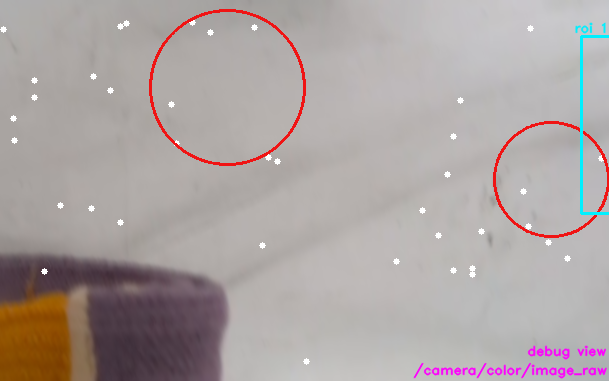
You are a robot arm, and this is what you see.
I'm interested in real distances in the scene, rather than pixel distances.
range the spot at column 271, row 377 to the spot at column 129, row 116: 82 mm
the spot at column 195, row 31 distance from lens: 133 mm
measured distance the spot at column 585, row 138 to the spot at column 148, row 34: 190 mm
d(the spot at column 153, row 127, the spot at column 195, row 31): 27 mm
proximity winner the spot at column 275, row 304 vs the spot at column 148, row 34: The spot at column 148, row 34
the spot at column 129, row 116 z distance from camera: 120 mm
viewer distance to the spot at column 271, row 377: 146 mm
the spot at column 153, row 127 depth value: 124 mm
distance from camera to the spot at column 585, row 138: 247 mm
